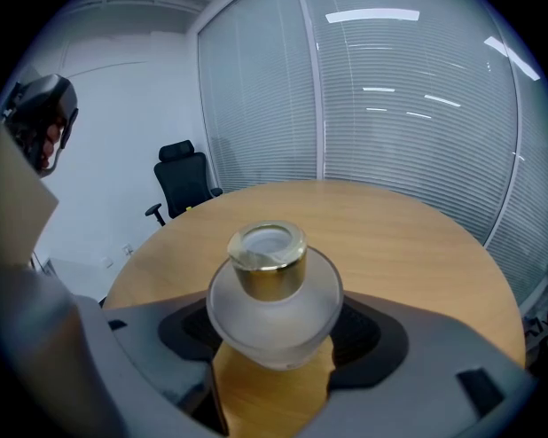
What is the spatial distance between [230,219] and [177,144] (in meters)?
1.266

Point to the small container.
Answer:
[274, 303]

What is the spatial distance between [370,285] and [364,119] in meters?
0.713

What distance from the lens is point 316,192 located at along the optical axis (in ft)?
1.672

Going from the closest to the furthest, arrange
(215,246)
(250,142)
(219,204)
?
1. (215,246)
2. (219,204)
3. (250,142)

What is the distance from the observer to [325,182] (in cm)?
65.4

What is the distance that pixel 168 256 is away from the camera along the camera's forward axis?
0.800ft

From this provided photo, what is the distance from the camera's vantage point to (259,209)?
1.341 ft

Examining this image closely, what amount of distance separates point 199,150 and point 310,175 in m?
1.186

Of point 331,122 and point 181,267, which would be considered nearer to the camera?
point 181,267

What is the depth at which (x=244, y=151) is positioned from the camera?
3.134 ft

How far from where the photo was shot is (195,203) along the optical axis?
122.7cm

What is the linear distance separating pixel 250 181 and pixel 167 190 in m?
0.824

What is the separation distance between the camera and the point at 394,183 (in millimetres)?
517

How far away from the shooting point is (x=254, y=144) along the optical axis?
2.866 feet

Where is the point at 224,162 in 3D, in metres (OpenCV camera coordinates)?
(-0.448, -0.513, 1.136)

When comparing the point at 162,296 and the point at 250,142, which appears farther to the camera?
the point at 250,142

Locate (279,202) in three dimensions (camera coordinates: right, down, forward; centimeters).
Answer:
(1.9, -5.5, 44.7)
